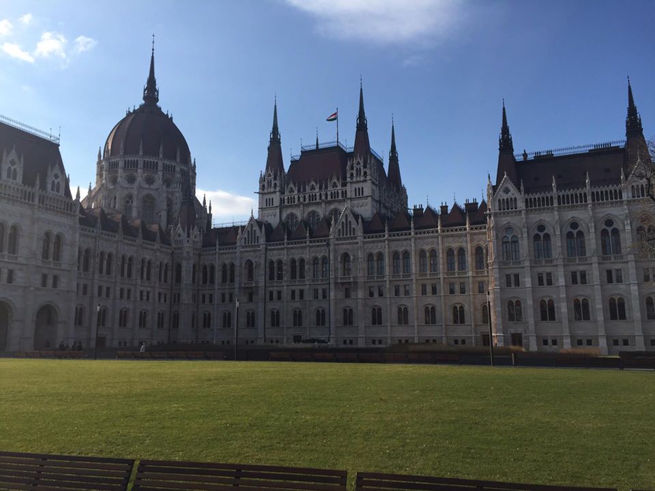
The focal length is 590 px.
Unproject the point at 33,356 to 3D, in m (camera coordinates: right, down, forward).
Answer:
(-27.07, 10.22, 54.25)

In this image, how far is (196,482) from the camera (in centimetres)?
973

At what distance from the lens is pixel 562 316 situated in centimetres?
6788

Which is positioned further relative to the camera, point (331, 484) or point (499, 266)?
point (499, 266)

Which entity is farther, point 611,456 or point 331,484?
point 611,456

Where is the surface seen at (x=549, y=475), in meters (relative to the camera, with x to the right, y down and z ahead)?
(4.57, 4.74, 12.12)

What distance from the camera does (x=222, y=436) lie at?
15031 mm

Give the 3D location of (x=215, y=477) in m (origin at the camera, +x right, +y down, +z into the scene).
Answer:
(-2.02, 4.16, 10.58)

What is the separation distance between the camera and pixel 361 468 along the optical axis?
493 inches

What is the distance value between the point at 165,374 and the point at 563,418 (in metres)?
21.2

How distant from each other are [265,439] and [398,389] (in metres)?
10.9

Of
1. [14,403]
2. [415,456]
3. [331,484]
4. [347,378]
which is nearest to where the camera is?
[331,484]

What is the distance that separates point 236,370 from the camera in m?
34.8

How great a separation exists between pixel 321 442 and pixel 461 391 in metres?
10.7

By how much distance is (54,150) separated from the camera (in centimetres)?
7638

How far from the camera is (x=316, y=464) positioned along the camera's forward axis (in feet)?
41.9

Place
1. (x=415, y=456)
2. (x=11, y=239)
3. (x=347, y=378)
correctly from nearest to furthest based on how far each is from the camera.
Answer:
(x=415, y=456)
(x=347, y=378)
(x=11, y=239)

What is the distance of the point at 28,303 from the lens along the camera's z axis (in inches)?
2576

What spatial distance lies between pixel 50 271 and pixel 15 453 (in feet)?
212

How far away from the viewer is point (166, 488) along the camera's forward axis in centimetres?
988

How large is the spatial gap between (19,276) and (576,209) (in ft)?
211

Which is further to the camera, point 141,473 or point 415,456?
point 415,456

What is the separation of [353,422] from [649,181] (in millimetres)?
31152
